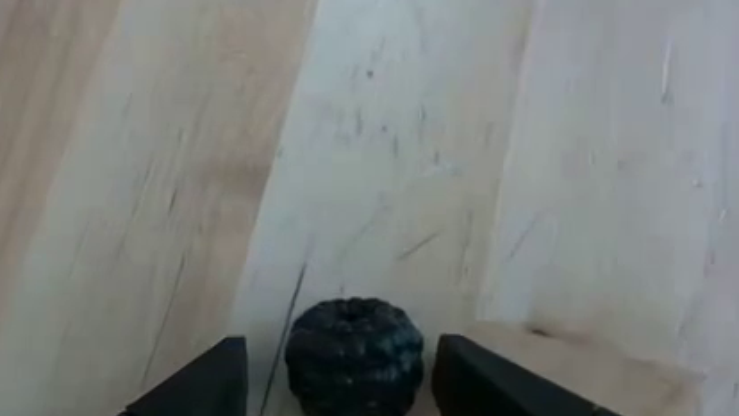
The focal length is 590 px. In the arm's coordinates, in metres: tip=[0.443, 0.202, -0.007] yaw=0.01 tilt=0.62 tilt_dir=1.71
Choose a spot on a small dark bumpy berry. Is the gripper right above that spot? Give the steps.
Small dark bumpy berry: at (352, 354)
Going straight down, the gripper lands at: (355, 367)
Offset right in the image: about -0.001 m
Offset up in the image: about 0.000 m
Image right, in the arm's axes = (cos(yaw), sin(yaw)) = (cos(0.01), sin(0.01)) = (1.000, 0.010)
Image up, in the arm's axes = (-sin(yaw), cos(yaw)) = (-0.010, 1.000)
Move = offset right * image right + offset up * image up = -0.001 * (1.000, 0.010) + 0.000 * (-0.010, 1.000) = (-0.001, 0.000) m
Goal = tip + move = (0.443, 0.202) + (-0.001, 0.000) = (0.442, 0.202) m
Length of the move = sqrt((-0.001)^2 + 0.000^2) = 0.001 m
Lined up (within 0.02 m)? 0.001 < 0.02, so yes
